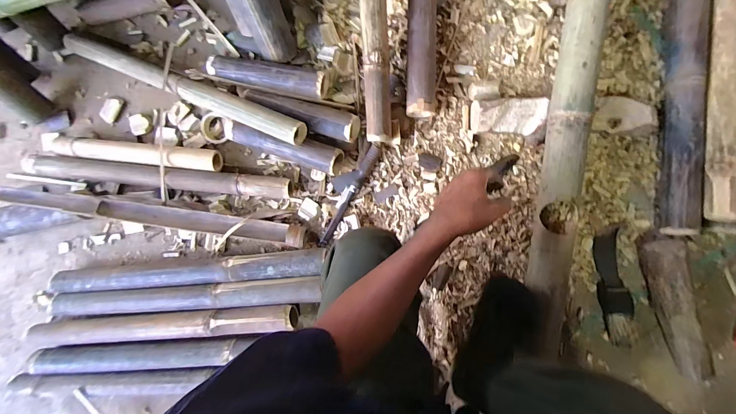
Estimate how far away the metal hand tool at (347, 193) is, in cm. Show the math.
Opposite edges: (379, 142), (320, 244)
Real size across the view ≈ 25.9 cm
Apparent size = √((379 - 320)² + (244 - 142)²) = 118 px
Focal length ≈ 310 px
Depth = focal length × real size / apparent size = 310 × 25.9 / 118 = 68.0 cm
